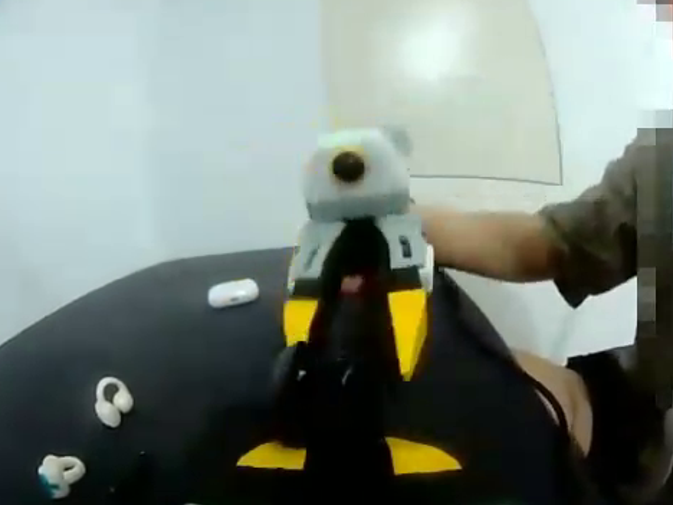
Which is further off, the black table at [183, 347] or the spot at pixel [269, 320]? the spot at pixel [269, 320]
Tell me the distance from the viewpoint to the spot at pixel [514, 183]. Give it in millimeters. about 624 millimeters
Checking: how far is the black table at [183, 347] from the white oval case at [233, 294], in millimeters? about 101 millimeters
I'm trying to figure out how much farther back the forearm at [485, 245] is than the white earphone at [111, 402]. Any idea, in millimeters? about 162 millimeters
